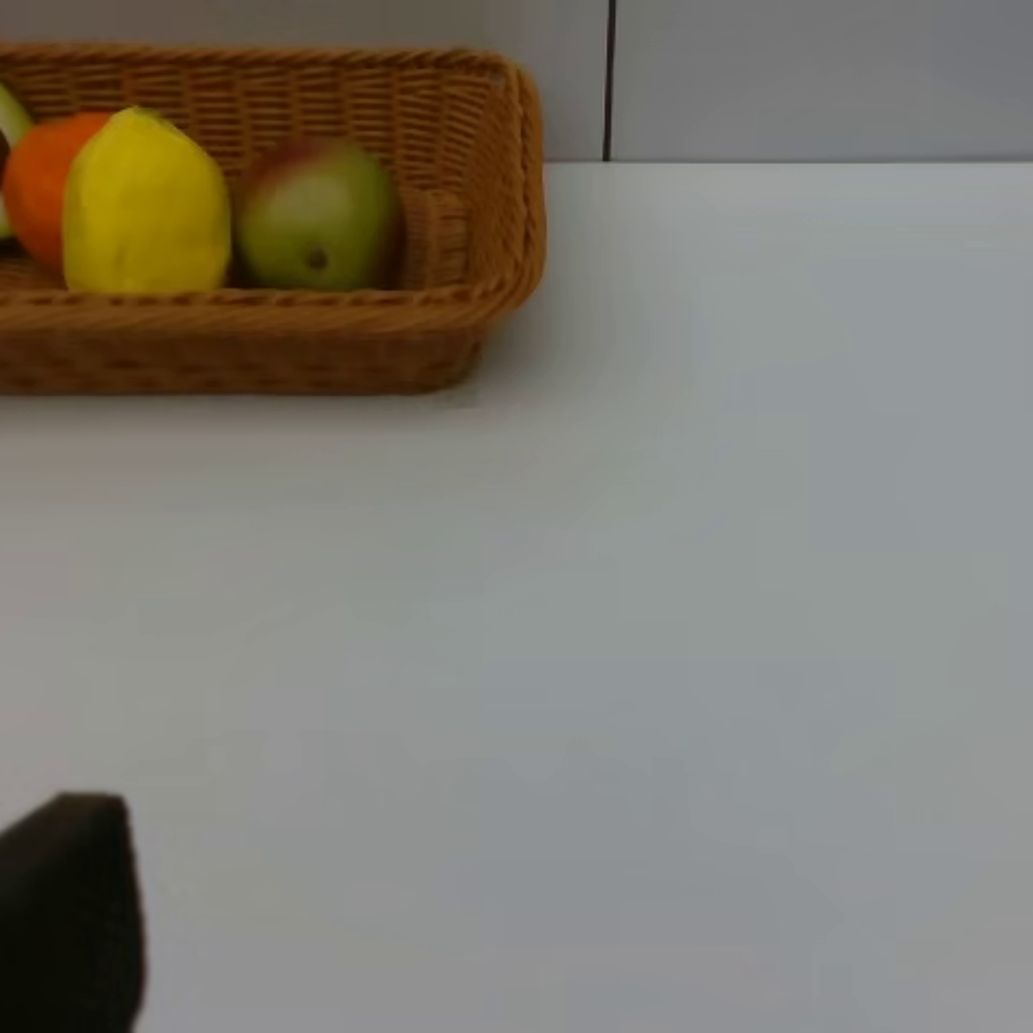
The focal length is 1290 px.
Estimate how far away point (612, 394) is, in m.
0.559
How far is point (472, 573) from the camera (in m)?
0.487
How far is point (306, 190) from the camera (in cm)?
54.6
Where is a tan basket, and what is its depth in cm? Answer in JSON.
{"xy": [450, 117], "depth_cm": 63.5}
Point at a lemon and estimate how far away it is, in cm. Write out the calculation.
Pixel: (143, 220)
Opposite edges: (146, 112), (146, 291)
Apparent size = 291 - 112 = 179 px
True size ~ 7.3 cm
Distance from the camera = focal length * true size / apparent size = 1290 * 7.3 / 179 = 52.6 cm
